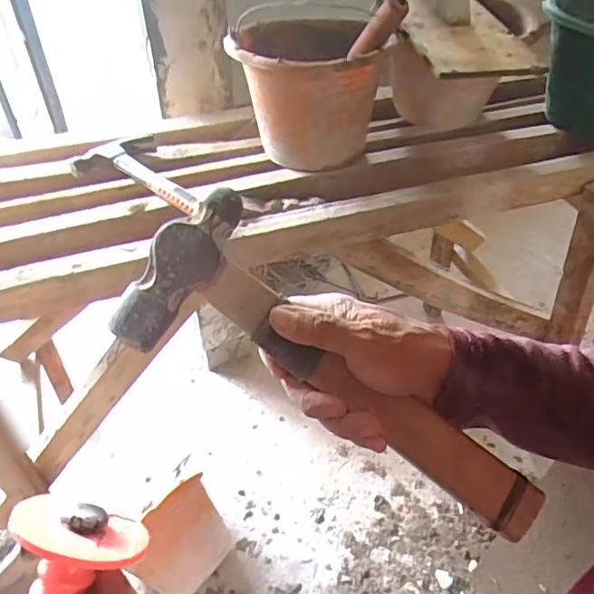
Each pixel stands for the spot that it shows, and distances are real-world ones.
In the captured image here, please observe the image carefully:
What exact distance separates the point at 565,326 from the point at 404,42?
2.099ft

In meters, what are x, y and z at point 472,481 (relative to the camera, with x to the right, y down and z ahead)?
(0.114, 0.119, 0.355)

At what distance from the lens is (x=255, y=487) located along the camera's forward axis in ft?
4.448

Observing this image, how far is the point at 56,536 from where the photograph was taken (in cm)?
30.3

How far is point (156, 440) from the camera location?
142.3 cm

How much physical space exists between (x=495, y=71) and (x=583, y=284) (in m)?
0.477

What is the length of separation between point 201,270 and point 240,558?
110.8cm

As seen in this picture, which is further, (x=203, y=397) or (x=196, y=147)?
(x=203, y=397)

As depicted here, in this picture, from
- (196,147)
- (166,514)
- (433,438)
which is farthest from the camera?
(166,514)

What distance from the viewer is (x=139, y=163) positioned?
0.793 meters

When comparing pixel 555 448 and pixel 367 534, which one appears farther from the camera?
pixel 367 534

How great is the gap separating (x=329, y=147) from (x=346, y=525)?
927 mm

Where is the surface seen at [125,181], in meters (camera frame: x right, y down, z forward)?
(-0.251, -0.169, 0.799)

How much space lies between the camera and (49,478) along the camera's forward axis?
34.64 inches

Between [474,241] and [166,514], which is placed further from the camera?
[474,241]

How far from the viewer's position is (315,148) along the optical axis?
78.3 centimetres

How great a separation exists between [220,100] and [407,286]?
48.0cm

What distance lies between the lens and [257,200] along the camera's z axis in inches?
30.42

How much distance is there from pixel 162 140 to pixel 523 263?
1389mm

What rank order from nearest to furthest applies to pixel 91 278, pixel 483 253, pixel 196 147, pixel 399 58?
1. pixel 91 278
2. pixel 399 58
3. pixel 196 147
4. pixel 483 253

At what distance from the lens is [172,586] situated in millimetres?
1085

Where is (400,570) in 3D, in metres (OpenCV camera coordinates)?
(0.233, 0.614, 1.230)

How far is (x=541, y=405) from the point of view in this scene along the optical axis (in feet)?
1.127
